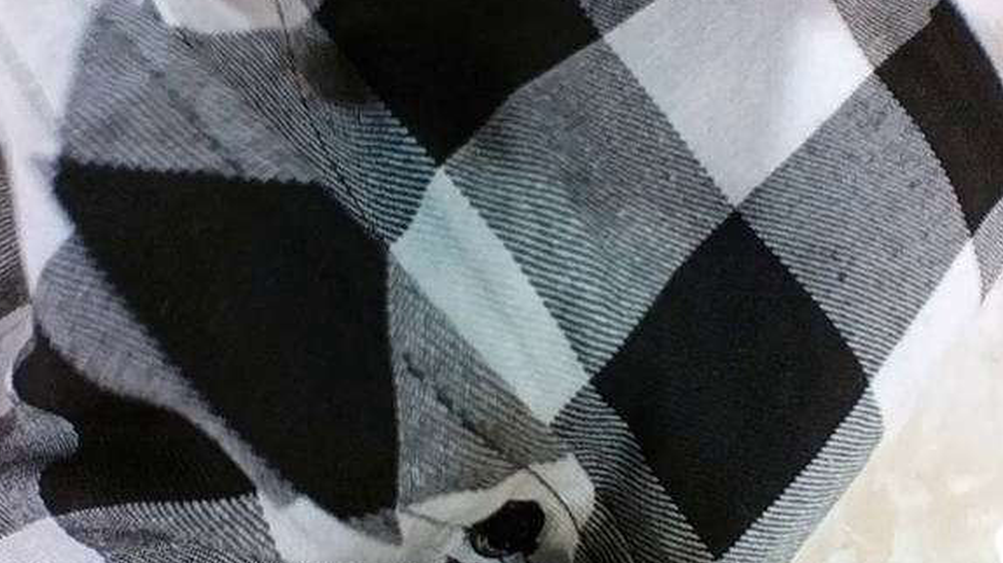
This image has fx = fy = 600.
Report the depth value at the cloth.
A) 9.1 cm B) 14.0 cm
A
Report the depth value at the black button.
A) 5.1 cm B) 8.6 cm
B
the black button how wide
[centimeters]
1.1 cm
